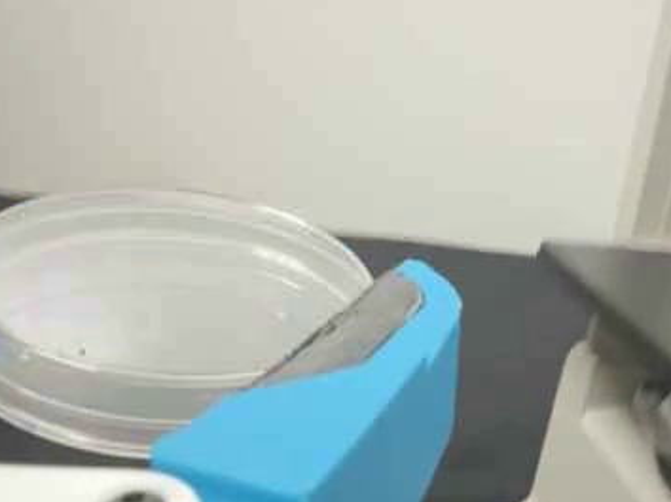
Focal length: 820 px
Guess how far point 478,304 is from the lens. (in cm) Tell me briefly.
Around 82.5 centimetres.

Pick the farther one: point 435,4 or point 626,430. Answer in a sentence.
Point 435,4 is further away.

Is point 668,139 nearer the camera than point 311,199, or is it the reverse? Answer in a sentence.
It looks like point 668,139 is nearer.

does the camera sit more than 42 centimetres from point 199,152
Answer yes or no.
Yes.

What depth does the camera see point 23,38 at in cm? Answer in a sentence.
It's 96.9 centimetres away.

I need the actual distance from point 435,4 to point 311,199, not the on-screen one. (in cm) Tell me briefly.
Just about 27.3 centimetres.

